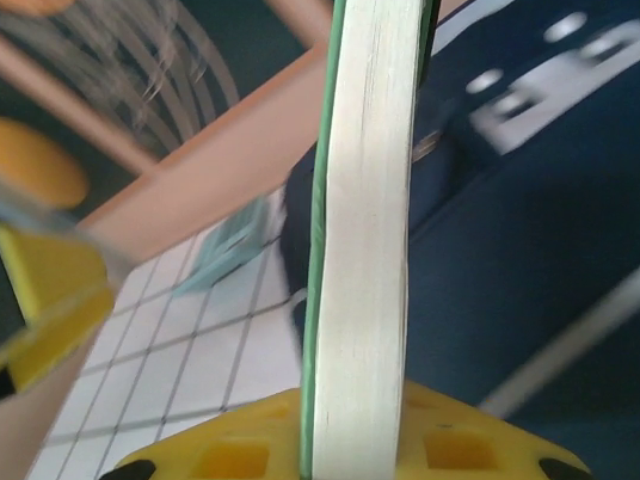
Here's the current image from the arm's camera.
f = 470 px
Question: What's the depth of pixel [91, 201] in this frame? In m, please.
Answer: 0.77

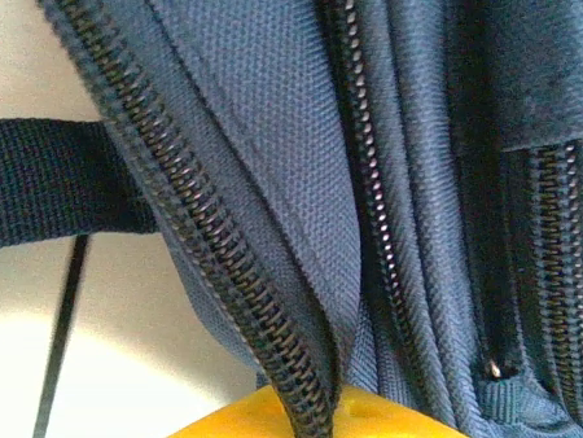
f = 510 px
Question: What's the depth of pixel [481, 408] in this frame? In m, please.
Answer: 0.10

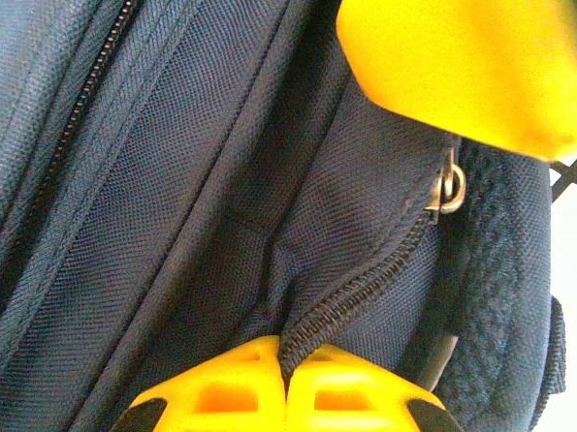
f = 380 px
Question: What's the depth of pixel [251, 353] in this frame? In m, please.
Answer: 0.08

